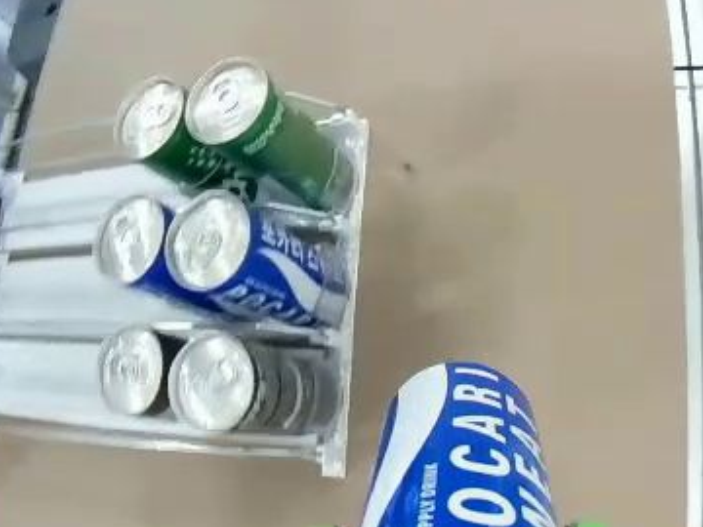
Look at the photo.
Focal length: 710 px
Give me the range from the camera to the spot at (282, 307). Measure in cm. About 40.9 centimeters from the camera.
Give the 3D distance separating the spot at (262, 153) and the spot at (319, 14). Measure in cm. Estimated: 21.5 centimeters.
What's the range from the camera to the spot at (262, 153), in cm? 39.8 centimeters from the camera.
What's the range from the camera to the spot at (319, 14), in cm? 55.8 centimeters or so.
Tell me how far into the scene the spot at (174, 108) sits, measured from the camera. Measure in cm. 39.7 centimeters, roughly.
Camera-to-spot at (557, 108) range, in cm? 46.4 centimeters, roughly.
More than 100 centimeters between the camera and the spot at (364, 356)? No.
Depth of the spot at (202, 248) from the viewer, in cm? That's 36.4 centimeters.
